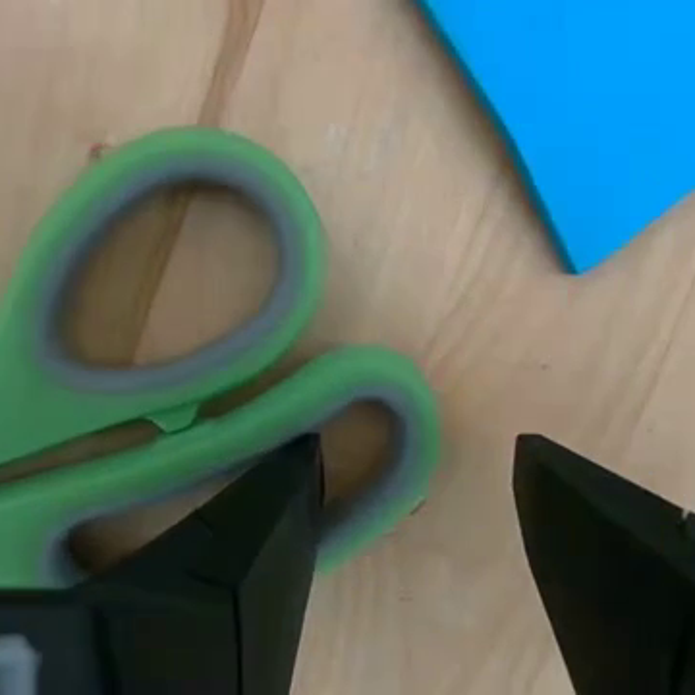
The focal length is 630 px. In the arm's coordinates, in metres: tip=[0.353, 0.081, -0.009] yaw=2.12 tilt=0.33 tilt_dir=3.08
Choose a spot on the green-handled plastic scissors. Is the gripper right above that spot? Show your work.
Green-handled plastic scissors: at (20, 402)
Spot straight below the gripper: (413, 456)
Offset right in the image: about -0.060 m
Offset up in the image: about 0.012 m
Image right, in the arm's axes = (cos(yaw), sin(yaw)) = (cos(2.12), sin(2.12)) = (-0.522, 0.853)
Image up, in the arm's axes = (-sin(yaw), cos(yaw)) = (-0.853, -0.522)
Move = offset right * image right + offset up * image up = -0.060 * (-0.522, 0.853) + 0.012 * (-0.853, -0.522) = (0.021, -0.057) m
Goal = tip + move = (0.353, 0.081) + (0.021, -0.057) = (0.374, 0.024) m
Length of the move = sqrt(0.021^2 + (-0.057)^2) = 0.061 m
Lined up (within 0.02 m)? 0.061 >= 0.02, so no
